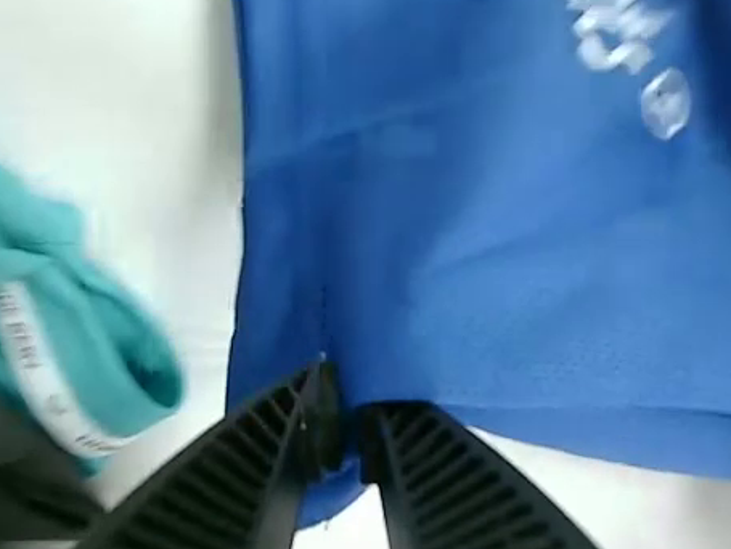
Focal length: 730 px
In camera coordinates, the teal garment @ <15, 317> has a depth of 18.6 centimetres.
Of point <191, 281> and point <400, 445>, the one sitting further away is point <191, 281>.
From the viewpoint of this photo, point <609, 79> is 17.6 centimetres away.
The z-distance from the camera to point <383, 114> is 17.0 centimetres.
